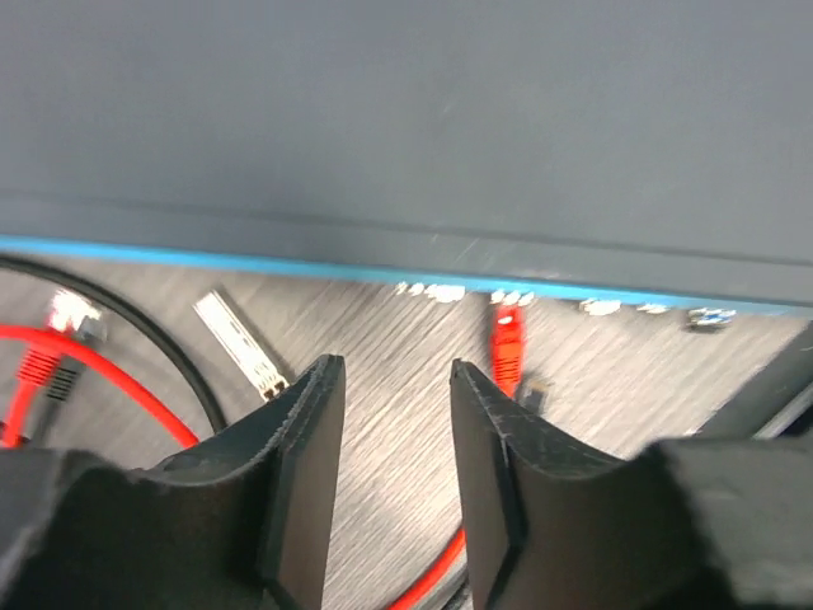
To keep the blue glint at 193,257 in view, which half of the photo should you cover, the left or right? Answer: right
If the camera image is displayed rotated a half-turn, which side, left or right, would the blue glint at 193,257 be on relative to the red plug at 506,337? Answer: right
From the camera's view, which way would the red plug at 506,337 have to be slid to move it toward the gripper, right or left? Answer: left
